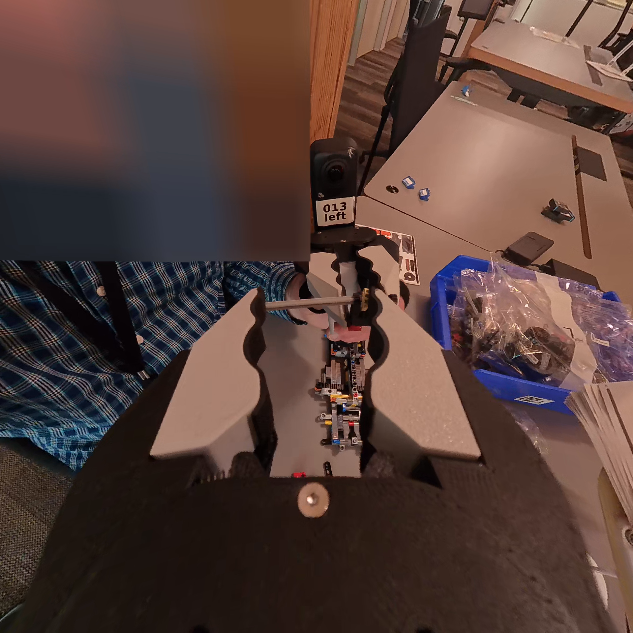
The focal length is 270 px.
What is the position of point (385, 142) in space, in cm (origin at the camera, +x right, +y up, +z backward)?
(62.1, 156.9, -240.1)

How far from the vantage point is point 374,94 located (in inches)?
121.70

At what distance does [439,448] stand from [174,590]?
56 mm

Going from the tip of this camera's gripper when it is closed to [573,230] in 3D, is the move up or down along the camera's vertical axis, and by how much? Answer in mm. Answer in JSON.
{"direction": "up", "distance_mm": 225}

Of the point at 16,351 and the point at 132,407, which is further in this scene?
the point at 16,351

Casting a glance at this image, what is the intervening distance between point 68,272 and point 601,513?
711 millimetres

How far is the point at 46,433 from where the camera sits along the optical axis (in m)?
0.312

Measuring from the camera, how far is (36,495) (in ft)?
2.817

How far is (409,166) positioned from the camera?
797 mm

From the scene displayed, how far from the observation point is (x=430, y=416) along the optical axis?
0.069m

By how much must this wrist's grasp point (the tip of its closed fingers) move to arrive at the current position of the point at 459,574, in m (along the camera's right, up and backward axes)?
(0.022, -0.055, 0.111)

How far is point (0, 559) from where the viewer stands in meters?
0.769

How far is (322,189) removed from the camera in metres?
0.252

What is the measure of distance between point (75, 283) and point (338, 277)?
25.9 cm

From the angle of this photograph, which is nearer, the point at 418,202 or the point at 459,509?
the point at 459,509

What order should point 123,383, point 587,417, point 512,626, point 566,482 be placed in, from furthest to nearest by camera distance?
point 566,482 → point 123,383 → point 587,417 → point 512,626

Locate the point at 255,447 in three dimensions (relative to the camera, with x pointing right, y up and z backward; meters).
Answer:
(-0.017, -0.036, -0.073)

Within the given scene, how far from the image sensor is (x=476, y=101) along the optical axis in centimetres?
120.3

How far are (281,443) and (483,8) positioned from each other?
286.5 centimetres

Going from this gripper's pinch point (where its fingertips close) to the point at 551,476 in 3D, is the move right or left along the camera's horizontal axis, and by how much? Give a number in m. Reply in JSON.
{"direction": "right", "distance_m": 0.050}

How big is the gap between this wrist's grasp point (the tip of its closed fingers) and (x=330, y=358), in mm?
285

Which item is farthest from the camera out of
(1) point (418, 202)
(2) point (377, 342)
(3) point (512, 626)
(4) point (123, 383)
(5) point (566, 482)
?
(1) point (418, 202)

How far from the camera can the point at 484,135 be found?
101.0 cm

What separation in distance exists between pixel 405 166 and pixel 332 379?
0.713m

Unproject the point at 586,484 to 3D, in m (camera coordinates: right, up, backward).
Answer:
(0.391, -0.243, -0.385)

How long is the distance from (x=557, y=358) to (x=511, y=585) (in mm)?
427

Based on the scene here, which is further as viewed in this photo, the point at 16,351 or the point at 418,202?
the point at 418,202
